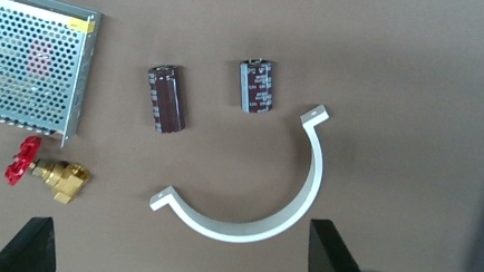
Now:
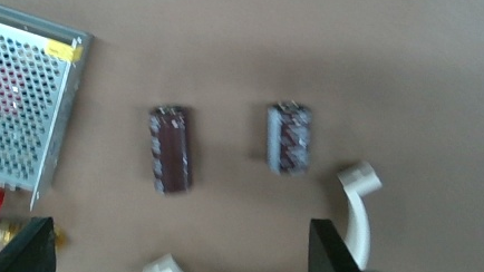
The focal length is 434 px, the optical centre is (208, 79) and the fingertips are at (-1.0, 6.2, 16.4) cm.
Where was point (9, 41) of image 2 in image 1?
[40, 20]
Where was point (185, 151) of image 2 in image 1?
[177, 100]
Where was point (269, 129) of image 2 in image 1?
[241, 80]
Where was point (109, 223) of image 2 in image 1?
[122, 161]
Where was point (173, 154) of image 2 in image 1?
[168, 102]
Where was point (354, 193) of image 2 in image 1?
[310, 128]
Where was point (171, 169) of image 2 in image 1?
[167, 114]
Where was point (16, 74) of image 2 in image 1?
[46, 44]
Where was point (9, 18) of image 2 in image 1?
[38, 3]
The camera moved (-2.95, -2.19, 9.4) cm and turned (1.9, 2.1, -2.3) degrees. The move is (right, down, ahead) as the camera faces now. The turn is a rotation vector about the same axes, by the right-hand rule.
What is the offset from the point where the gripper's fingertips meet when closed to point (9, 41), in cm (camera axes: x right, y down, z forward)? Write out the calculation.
Match in image 1: (40, 20)
Lens distortion: small
With the camera's turn undone = (40, 20) rotated by (-1.9, -2.1, 2.3) degrees = (24, 27)
Disparity in x = 24 − 9 = 15 px
Pixels from centre = 24 − 208 = -184 px
Depth = (focal length × move right − pixels from centre × move ahead) ÷ disparity = (434 × (-2.95) − (-184) × 9.4) ÷ 15 = (-1280.3 − (-1729.6)) ÷ 15 = 449.3 ÷ 15 = 30.0 cm
Right of the camera = (x − centre x) × depth ÷ focal length = (9 − 208) × 30.0 ÷ 434 = -13.8 cm
Down from the camera = (y − centre y) × depth ÷ focal length = (41 − 79) × 30.0 ÷ 434 = -2.6 cm
From the fingertips = (right, down, depth) − fingertips = (-13.8, -2.6, 30.0) − (-1.0, 6.2, 16.4) = (-12.8, -8.8, 13.6) cm
Would closing now pinch that exact spot? no
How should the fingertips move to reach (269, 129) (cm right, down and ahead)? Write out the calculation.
Match in image 1: (241, 80)
Lens distortion: small
With the camera's turn undone = (241, 80) rotated by (-1.9, -2.1, 2.3) degrees = (225, 95)
Disparity in x = 225 − 269 = -44 px
Pixels from centre = 225 − 208 = 17 px
Depth = (focal length × move right − pixels from centre × move ahead) ÷ disparity = (434 × (-2.95) − 17 × 9.4) ÷ (-44) = (-1280.3 − 159.8) ÷ (-44) = -1440.1 ÷ (-44) = 32.7 cm
Right of the camera = (x − centre x) × depth ÷ focal length = (269 − 208) × 32.7 ÷ 434 = 4.6 cm
Down from the camera = (y − centre y) × depth ÷ focal length = (129 − 79) × 32.7 ÷ 434 = 3.8 cm
From the fingertips = (right, down, depth) − fingertips = (4.6, 3.8, 32.7) − (-1.0, 6.2, 16.4) = (5.6, -2.4, 16.3) cm
Would closing now pinch that exact spot? no
